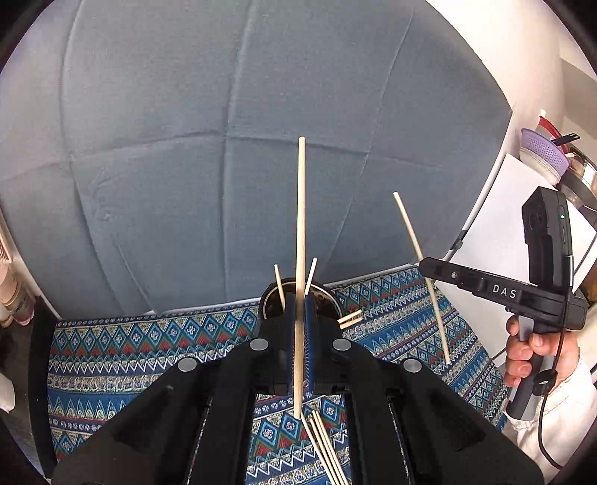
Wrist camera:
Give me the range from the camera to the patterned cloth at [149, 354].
11.9 inches.

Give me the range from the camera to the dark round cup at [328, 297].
11.8 inches.

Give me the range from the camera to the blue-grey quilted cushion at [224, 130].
8.3 inches.

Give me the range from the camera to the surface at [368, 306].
20.0 inches.

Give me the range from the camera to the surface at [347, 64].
8.0 inches.

